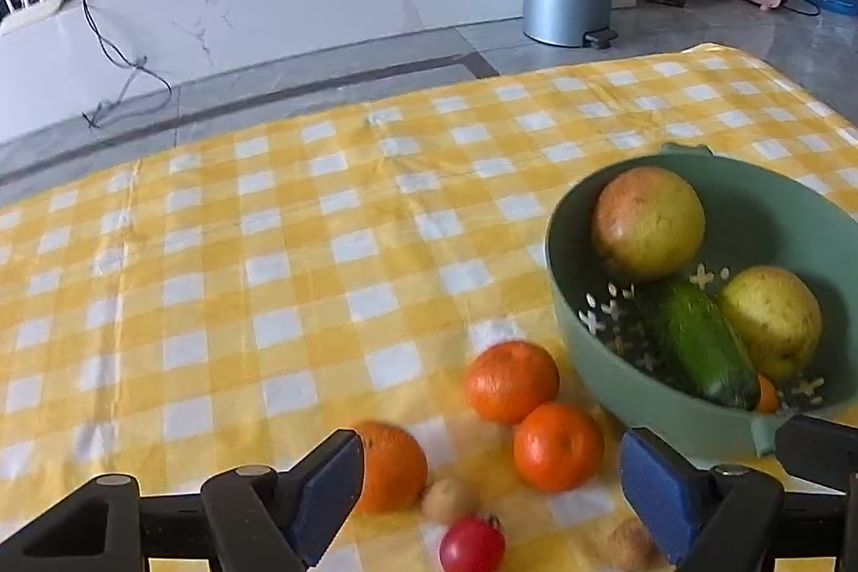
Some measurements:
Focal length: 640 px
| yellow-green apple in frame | yes |
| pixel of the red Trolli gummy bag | no red Trolli gummy bag visible |
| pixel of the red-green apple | (x=647, y=223) |
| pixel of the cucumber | (x=702, y=342) |
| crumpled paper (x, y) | not in view |
